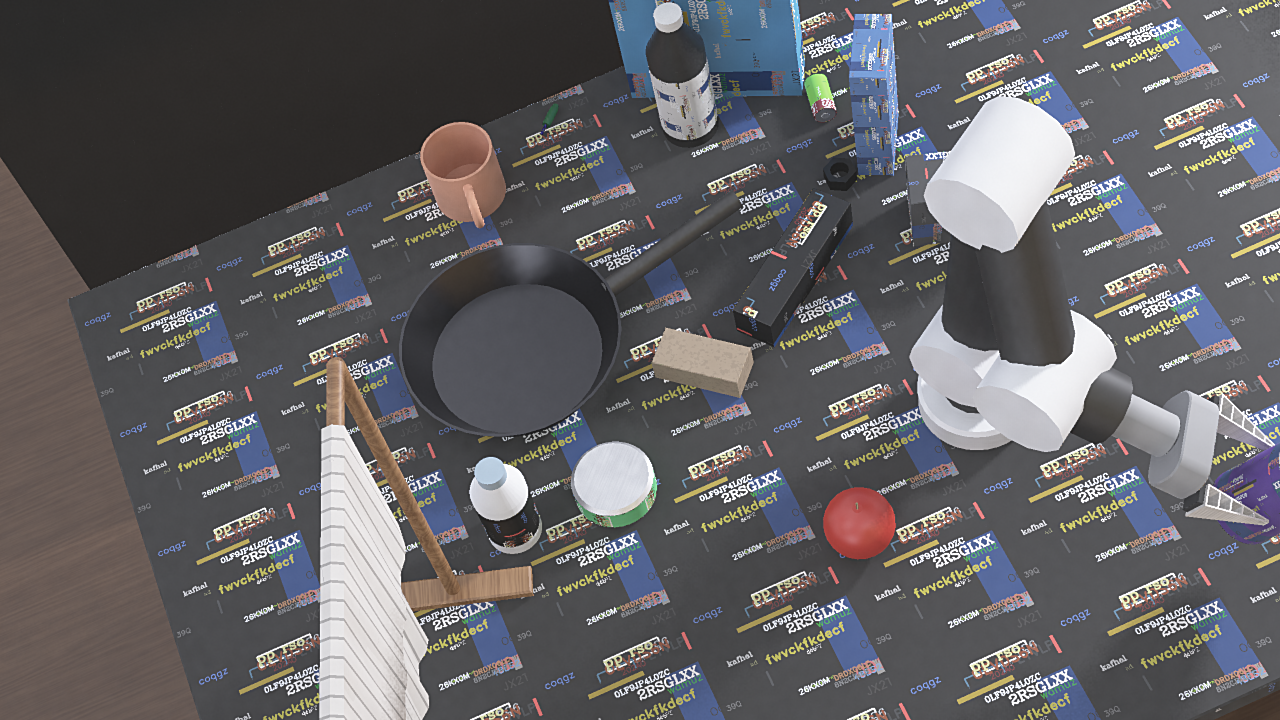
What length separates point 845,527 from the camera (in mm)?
2069

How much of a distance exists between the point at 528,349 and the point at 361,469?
1.802 feet

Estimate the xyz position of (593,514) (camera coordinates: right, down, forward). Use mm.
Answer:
(-47, 156, 2154)

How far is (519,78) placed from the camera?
8.848ft

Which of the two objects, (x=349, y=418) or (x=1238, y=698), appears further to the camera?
(x=349, y=418)

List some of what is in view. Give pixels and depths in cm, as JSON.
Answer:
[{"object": "nut", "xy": [840, 181], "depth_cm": 233.1}]

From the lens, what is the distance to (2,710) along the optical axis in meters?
3.034

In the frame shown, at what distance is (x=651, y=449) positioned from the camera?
221.4cm

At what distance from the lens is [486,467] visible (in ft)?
6.832

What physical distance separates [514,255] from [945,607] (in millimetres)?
613

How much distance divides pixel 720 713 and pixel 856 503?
24.1 cm

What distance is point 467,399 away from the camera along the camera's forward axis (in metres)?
2.273

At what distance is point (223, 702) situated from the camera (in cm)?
213.7

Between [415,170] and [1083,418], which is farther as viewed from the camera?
[415,170]

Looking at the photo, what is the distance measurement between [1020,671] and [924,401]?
0.963ft

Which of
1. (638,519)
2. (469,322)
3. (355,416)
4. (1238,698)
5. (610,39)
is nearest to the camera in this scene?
(355,416)

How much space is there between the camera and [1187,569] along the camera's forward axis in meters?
2.060

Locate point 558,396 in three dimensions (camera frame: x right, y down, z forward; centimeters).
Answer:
(-8.6, 3.9, 225.8)
